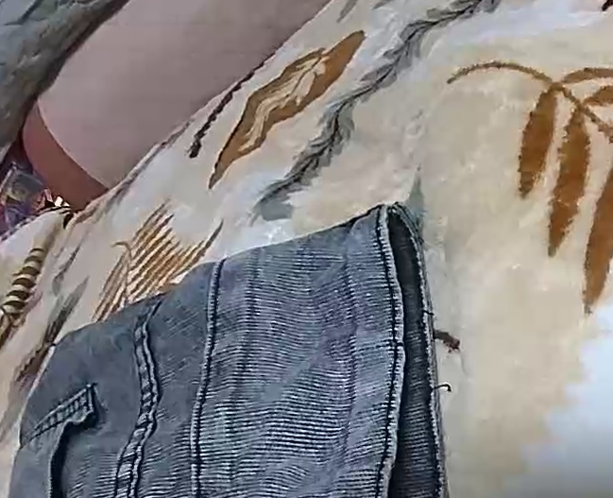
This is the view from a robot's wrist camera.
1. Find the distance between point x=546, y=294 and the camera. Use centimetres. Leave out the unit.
15.5
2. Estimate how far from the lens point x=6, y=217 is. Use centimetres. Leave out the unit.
84.7
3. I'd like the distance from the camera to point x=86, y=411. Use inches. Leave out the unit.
9.4
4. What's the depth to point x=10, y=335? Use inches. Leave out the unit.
25.5
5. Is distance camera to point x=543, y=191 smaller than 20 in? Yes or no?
Yes.
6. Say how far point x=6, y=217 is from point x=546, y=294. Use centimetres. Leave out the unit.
88.9
